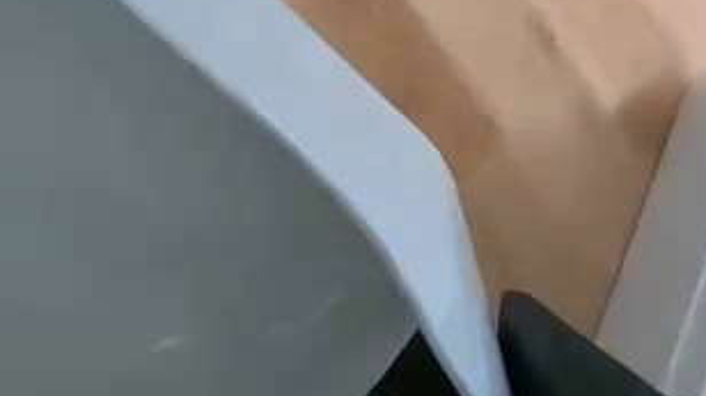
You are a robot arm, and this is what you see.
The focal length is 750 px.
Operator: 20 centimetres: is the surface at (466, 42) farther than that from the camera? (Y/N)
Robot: Y
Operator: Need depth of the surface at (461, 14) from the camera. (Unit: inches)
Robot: 12.2 inches
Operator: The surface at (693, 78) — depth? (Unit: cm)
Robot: 31.4 centimetres
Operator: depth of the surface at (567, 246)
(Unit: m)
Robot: 0.300 metres
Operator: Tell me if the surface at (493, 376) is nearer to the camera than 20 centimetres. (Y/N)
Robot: Y
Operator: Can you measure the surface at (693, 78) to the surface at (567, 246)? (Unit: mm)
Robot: 96 millimetres
